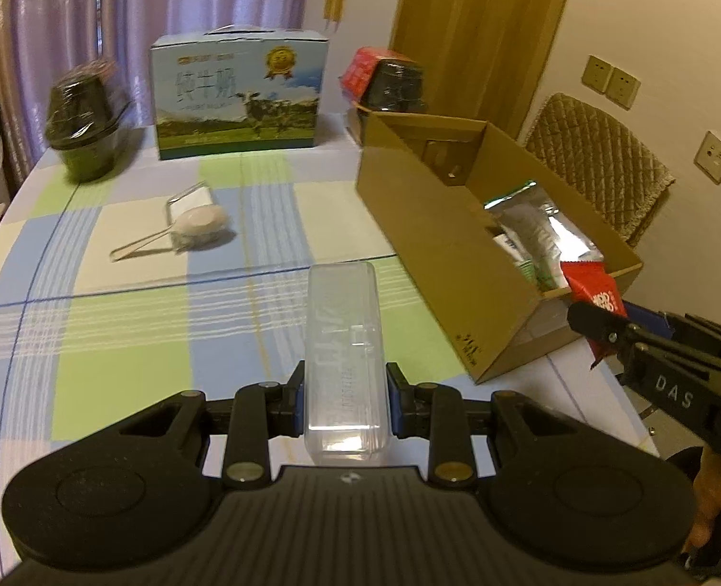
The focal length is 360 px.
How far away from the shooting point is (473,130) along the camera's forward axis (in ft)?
1.634

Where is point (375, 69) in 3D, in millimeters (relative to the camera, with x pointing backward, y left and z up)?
(-505, -27, 369)

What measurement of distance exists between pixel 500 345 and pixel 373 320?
193 mm

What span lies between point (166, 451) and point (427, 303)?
0.353 meters

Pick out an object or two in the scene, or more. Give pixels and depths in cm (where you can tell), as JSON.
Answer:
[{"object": "spoon", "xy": [196, 224], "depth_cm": 35.8}, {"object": "clear case", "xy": [344, 357]}, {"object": "table", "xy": [118, 337], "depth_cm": 29.1}, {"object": "milk carton", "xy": [240, 99], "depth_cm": 47.4}]

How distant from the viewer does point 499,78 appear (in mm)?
781

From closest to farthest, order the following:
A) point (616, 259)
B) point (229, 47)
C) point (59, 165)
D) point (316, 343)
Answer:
point (316, 343) < point (616, 259) < point (229, 47) < point (59, 165)

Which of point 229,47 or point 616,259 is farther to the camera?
point 229,47

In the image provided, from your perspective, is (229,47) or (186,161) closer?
(229,47)

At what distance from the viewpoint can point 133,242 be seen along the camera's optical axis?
350 mm

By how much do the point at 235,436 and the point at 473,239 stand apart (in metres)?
0.266

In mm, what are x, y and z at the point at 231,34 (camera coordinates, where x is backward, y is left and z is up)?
(-412, 195, 393)

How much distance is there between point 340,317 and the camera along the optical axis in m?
0.135

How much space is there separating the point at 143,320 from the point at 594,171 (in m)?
0.936

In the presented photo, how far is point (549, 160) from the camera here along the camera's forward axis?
0.812 meters

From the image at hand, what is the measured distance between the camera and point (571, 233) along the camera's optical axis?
1.223 feet

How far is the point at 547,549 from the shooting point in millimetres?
38

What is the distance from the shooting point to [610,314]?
0.524ft
